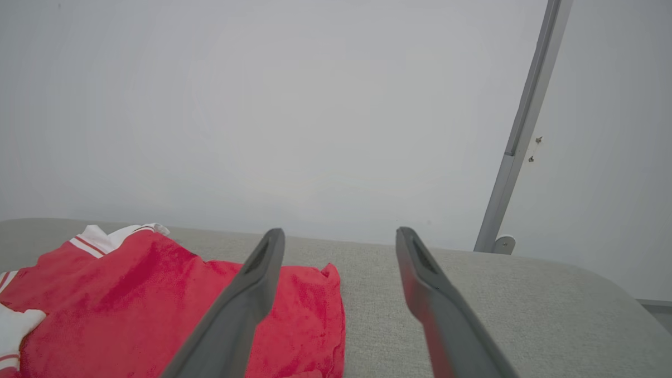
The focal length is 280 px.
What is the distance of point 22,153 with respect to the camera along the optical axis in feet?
1.985

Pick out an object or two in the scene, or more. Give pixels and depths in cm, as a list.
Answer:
- slim grey metal post (527, 116): 54.3 cm
- plain pale wall (256, 100): 50.4 cm

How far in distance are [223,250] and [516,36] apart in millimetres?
550

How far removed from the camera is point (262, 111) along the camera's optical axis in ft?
1.677

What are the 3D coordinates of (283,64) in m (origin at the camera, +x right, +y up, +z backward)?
(-0.091, 0.214, -0.471)

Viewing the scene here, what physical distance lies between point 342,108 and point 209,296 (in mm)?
361

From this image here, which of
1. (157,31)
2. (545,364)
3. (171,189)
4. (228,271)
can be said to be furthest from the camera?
(171,189)

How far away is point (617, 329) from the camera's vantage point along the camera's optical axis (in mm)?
296

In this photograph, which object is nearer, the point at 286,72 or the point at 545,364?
the point at 545,364

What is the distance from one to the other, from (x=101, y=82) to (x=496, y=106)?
2.408 feet

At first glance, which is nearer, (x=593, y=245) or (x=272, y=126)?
(x=272, y=126)

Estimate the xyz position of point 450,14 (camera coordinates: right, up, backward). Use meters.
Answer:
(0.176, 0.269, -0.418)

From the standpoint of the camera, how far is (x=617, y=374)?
9.68 inches

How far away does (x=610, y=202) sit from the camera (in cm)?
60.1

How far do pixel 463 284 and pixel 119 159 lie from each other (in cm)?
70.0

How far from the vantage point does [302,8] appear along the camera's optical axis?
426 millimetres

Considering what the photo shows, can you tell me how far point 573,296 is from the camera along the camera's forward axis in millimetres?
342

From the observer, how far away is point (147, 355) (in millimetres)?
247
